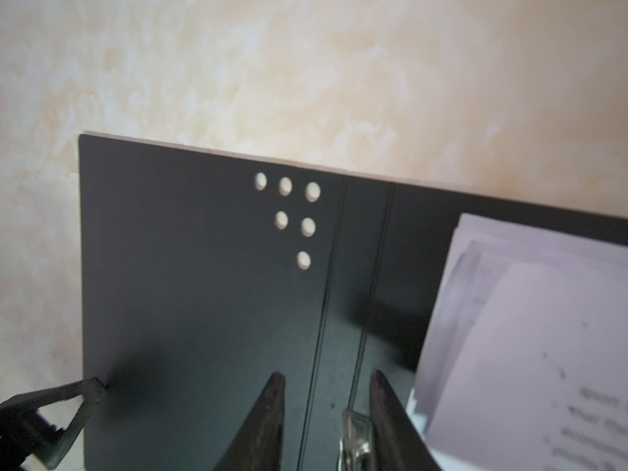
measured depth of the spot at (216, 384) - 16 cm
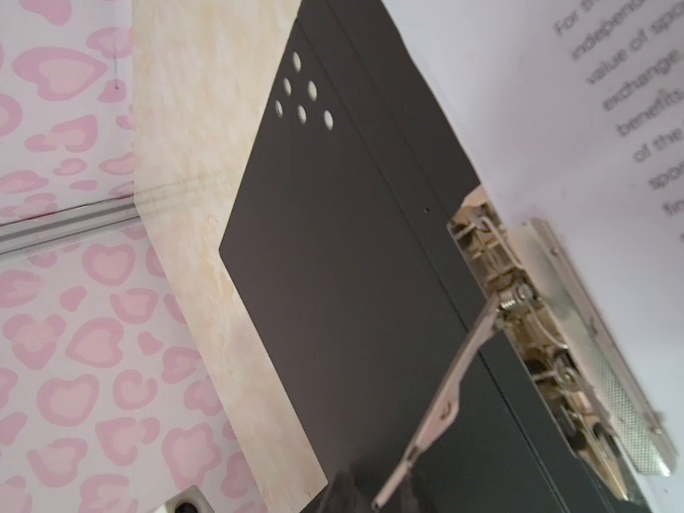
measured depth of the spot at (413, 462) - 21 cm
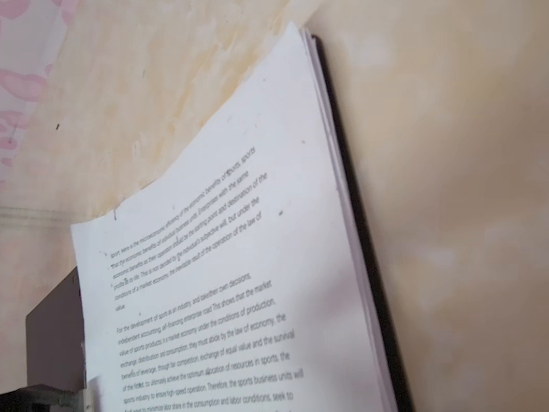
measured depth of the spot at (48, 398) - 28 cm
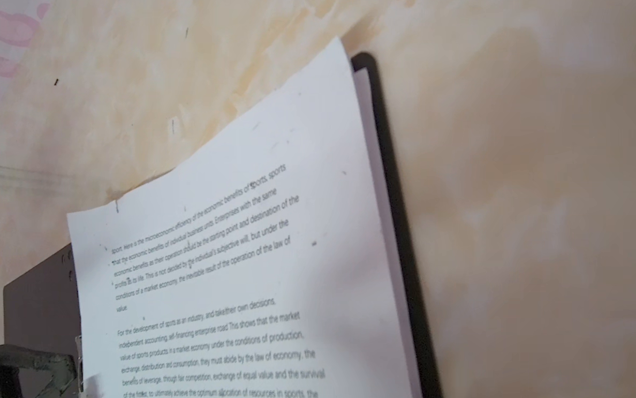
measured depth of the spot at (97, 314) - 24 cm
